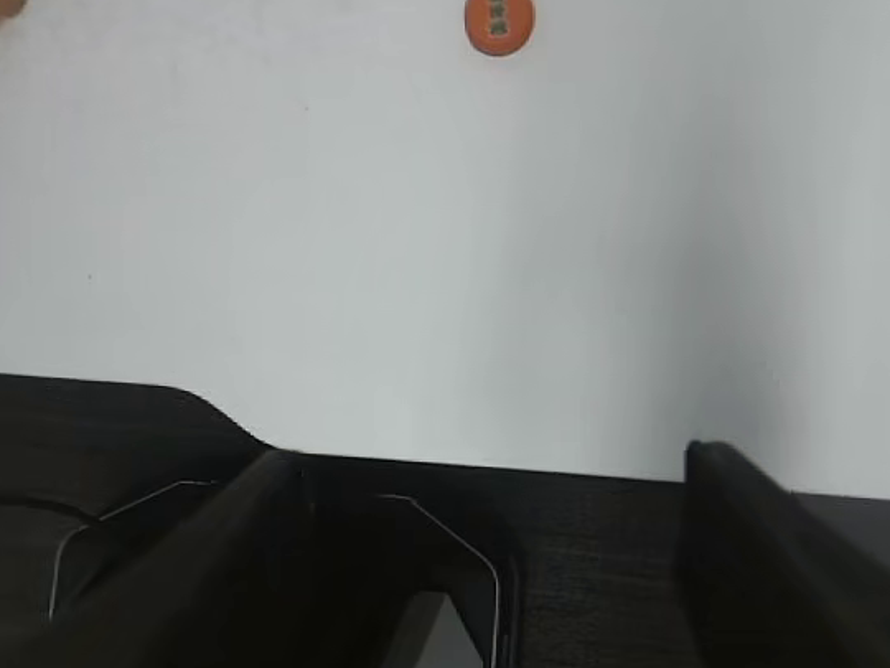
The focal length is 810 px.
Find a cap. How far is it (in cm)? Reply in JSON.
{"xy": [496, 14], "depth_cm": 33.6}
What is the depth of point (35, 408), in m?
1.16
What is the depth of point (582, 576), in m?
1.10
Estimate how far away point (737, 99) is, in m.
0.34
